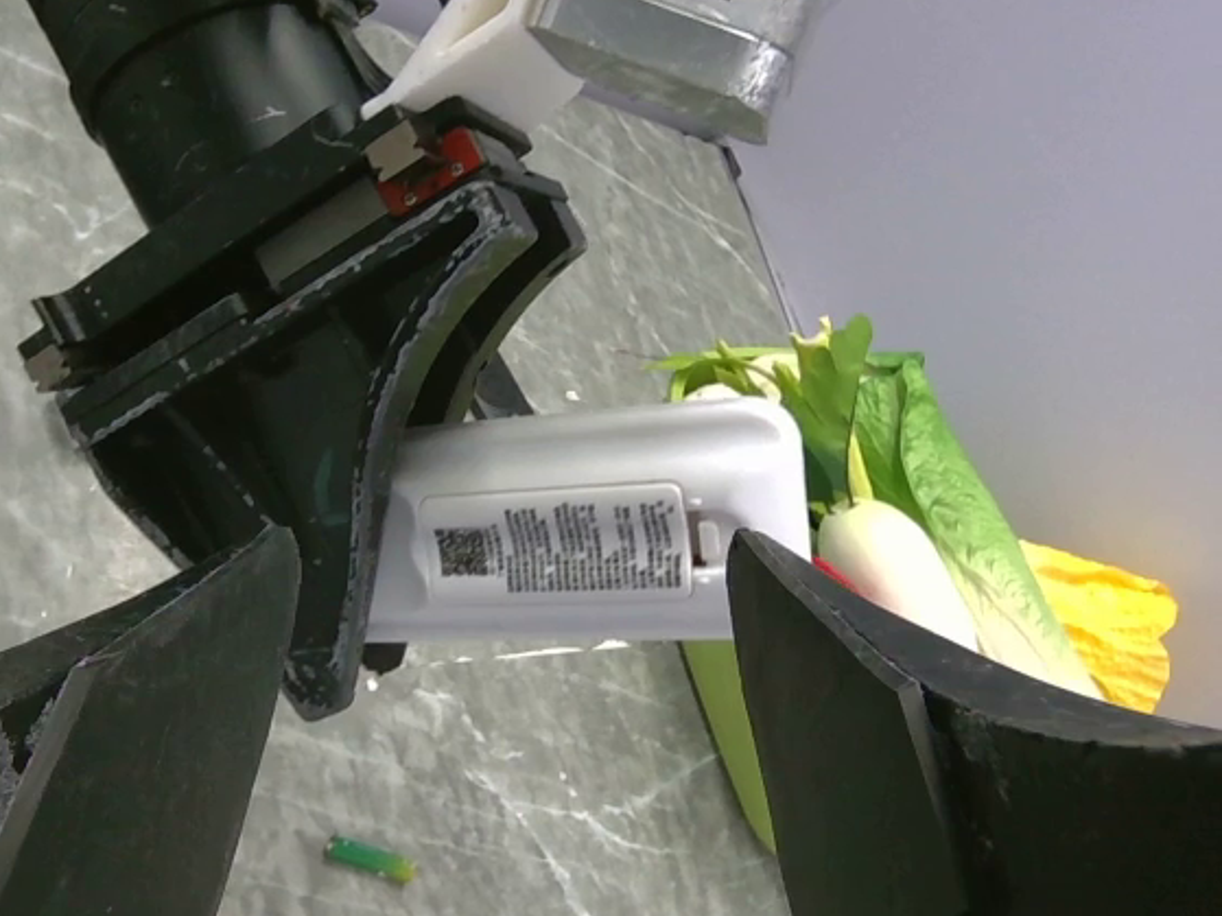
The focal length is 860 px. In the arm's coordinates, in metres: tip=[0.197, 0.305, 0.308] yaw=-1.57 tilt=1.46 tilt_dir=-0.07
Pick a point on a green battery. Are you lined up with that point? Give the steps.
Green battery: at (344, 851)
Spot straight below the gripper: (377, 650)
Gap right in the picture ≈ 0.081 m (measured parallel to the ground, though from here the point appears left of the landing spot)
Gap up in the picture ≈ -0.011 m
Picture right, in the arm's axes = (cos(yaw), sin(yaw)) = (cos(-1.57), sin(-1.57)) = (0.001, -1.000)
Picture up, in the arm's axes = (-sin(yaw), cos(yaw)) = (1.000, 0.001)
Move = gap right * picture right + gap up * picture up = 0.081 * (0.001, -1.000) + (-0.011) * (1.000, 0.001) = (-0.011, -0.081) m
Goal = tip + move = (0.197, 0.305) + (-0.011, -0.081) = (0.186, 0.224) m
Length of the move = sqrt((-0.011)^2 + (-0.081)^2) = 0.082 m
Lined up (within 0.02 m)? 0.082 >= 0.02, so no
